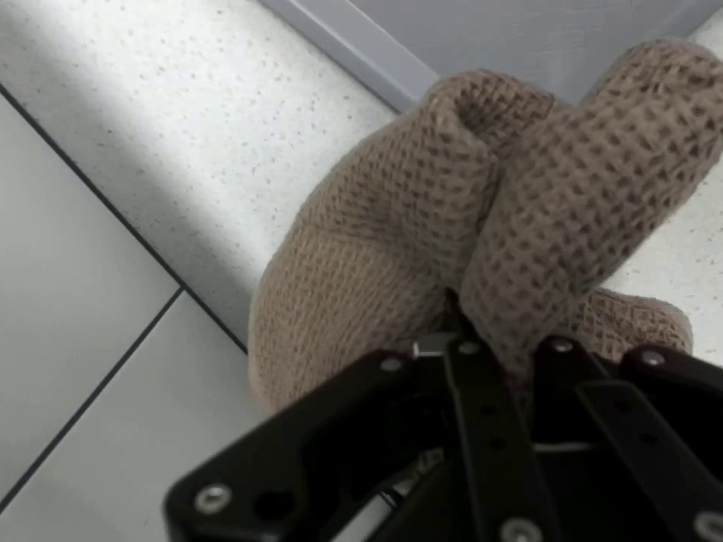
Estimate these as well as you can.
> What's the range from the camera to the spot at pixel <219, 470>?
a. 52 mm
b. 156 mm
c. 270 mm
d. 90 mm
d
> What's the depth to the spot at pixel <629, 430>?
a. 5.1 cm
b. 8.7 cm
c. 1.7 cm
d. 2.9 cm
b
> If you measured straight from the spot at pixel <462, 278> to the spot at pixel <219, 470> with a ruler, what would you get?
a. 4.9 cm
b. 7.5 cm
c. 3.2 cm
b
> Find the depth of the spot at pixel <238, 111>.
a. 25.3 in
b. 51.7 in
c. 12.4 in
c
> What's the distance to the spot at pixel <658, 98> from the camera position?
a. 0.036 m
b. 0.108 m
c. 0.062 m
b
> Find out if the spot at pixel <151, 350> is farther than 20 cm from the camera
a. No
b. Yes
b
